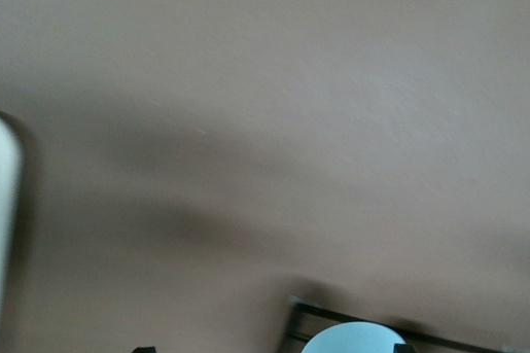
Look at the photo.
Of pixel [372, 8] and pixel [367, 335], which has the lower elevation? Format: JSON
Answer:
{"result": "pixel [372, 8]"}
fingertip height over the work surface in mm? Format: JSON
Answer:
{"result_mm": 170}
